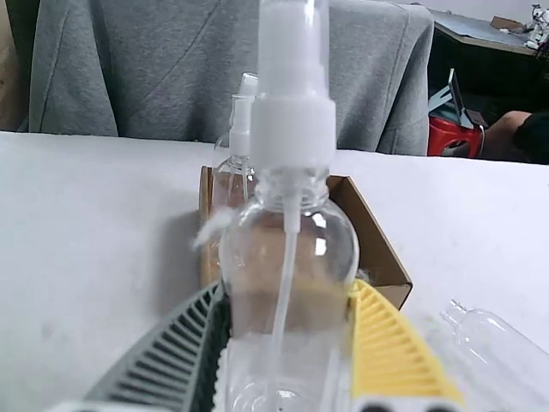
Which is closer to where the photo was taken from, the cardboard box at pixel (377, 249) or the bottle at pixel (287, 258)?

bottle

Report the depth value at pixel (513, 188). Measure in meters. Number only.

0.573

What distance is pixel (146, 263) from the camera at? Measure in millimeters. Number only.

336

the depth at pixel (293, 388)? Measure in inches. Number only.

4.4

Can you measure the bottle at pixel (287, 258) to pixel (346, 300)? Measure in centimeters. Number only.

2.3

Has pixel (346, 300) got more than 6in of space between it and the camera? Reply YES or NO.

NO

